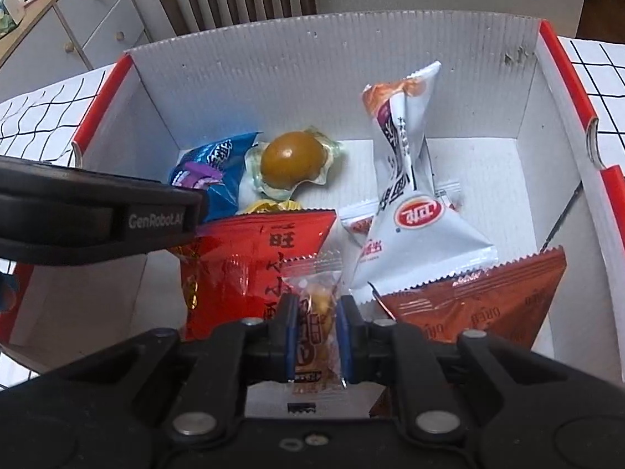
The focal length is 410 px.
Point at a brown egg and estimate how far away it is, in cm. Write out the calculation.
Location: (294, 157)
Endpoints: (261, 172), (323, 146)
Apparent size = sqrt((323 - 261)^2 + (172 - 146)^2) = 67 px
Physical size ≈ 4.6 cm
Distance = focal length * physical size / apparent size = 410 * 4.6 / 67 = 28.1 cm
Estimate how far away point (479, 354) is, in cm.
7.9
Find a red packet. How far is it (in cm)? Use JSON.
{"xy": [232, 264], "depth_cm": 19.5}
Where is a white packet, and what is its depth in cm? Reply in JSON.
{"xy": [420, 241], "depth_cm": 17.3}
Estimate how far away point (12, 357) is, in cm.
14.1
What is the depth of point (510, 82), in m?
0.243
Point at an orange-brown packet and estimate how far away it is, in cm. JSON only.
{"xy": [507, 299], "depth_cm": 14.6}
